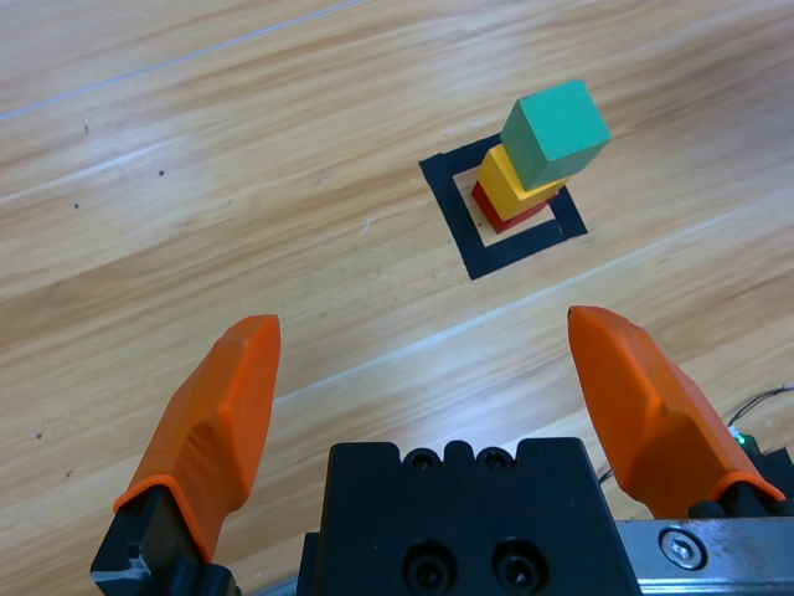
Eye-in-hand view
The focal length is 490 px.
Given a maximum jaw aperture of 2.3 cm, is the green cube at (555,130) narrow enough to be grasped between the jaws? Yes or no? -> No.
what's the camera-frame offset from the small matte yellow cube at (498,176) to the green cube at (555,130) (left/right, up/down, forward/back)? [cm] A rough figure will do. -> right: 2 / up: 1 / back: 4
